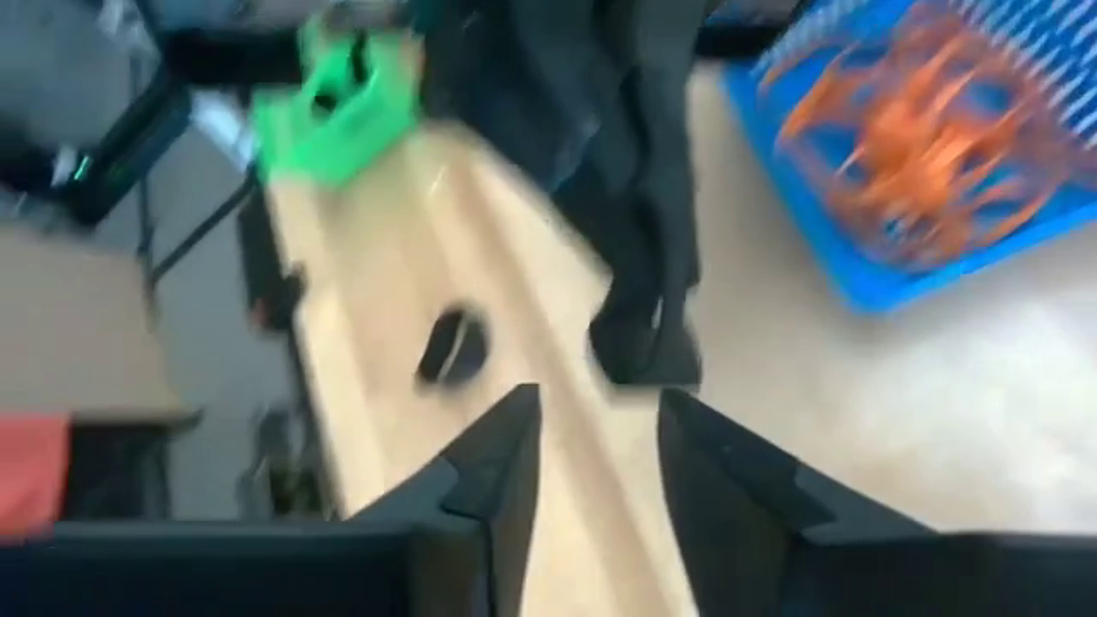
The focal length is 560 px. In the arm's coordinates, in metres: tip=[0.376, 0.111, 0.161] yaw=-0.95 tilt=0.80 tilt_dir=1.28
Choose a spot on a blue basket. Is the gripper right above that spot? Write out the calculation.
Blue basket: at (1041, 26)
Going straight down, the gripper lands at: (773, 434)
Error right in the picture ≈ 0.111 m
Error up in the picture ≈ 0.147 m
Picture right, in the arm's axes = (cos(yaw), sin(yaw)) = (cos(-0.95), sin(-0.95)) = (0.582, -0.813)
Picture up, in the arm's axes = (-sin(yaw), cos(yaw)) = (0.813, 0.582)
Move = error right × picture right + error up × picture up = 0.111 × (0.582, -0.813) + 0.147 × (0.813, 0.582) = (0.184, -0.005) m
Target = tip + move = (0.376, 0.111) + (0.184, -0.005) = (0.560, 0.106) m
Distance to move = √(0.184² + (-0.005)²) = 0.184 m
Lined up (within 0.02 m)? 0.184 ≥ 0.02, so no
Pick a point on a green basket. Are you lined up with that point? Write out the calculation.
Green basket: at (329, 125)
Going straight down, the gripper lands at: (773, 434)
Error right in the picture ≈ -0.252 m
Error up in the picture ≈ 0.204 m
Picture right, in the arm's axes = (cos(yaw), sin(yaw)) = (cos(-0.95), sin(-0.95)) = (0.582, -0.813)
Picture up, in the arm's axes = (-sin(yaw), cos(yaw)) = (0.813, 0.582)
Move = error right × picture right + error up × picture up = -0.252 × (0.582, -0.813) + 0.204 × (0.813, 0.582) = (0.019, 0.324) m
Target = tip + move = (0.376, 0.111) + (0.019, 0.324) = (0.395, 0.435) m
Distance to move = √(0.019² + 0.324²) = 0.325 m
Lined up (within 0.02 m)? 0.325 ≥ 0.02, so no
